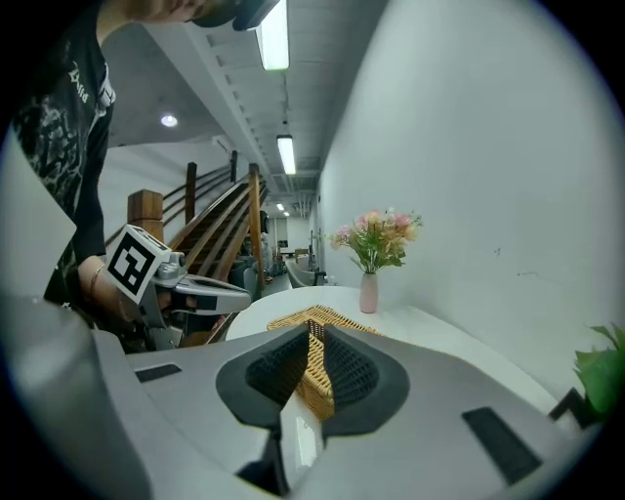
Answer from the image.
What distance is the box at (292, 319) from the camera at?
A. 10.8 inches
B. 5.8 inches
A
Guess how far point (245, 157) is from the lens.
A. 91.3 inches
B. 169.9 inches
A
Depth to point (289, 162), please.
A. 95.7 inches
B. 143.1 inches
A
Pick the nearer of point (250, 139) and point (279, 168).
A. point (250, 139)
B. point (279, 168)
A
